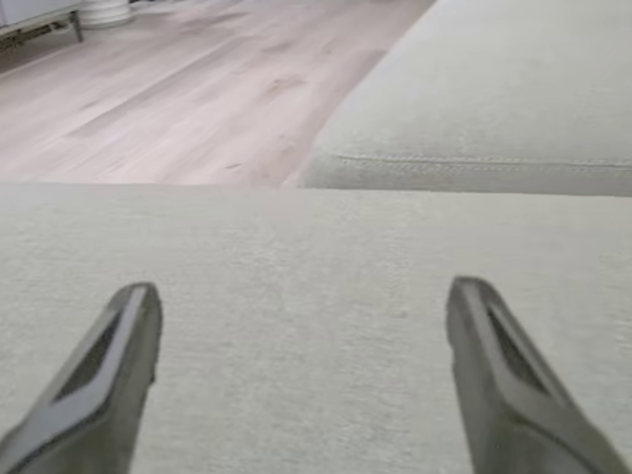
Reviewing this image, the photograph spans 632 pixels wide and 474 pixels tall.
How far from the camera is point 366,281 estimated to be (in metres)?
0.345

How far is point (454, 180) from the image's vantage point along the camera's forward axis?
0.628 metres

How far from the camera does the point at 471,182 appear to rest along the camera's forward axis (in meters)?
0.622

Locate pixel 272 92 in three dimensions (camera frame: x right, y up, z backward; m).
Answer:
(-0.128, 0.423, -2.086)

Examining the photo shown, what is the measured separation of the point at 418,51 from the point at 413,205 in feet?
1.591

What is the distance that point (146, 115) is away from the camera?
2010mm

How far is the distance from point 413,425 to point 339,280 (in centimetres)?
10.7

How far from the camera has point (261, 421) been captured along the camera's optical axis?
0.265m

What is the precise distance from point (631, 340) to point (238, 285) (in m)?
0.178

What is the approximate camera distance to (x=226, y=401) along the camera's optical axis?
0.904 feet

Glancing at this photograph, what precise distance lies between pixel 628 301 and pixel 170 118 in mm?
1771

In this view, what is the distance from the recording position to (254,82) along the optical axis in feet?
7.310

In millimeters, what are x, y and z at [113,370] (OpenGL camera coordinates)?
(-25, -16, -85)

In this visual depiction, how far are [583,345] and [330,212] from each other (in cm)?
18.9

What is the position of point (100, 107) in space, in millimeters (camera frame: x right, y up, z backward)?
(-659, 395, -2145)

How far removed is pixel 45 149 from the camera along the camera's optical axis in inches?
72.14

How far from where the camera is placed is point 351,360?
0.953 feet

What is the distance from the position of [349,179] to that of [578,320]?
376mm
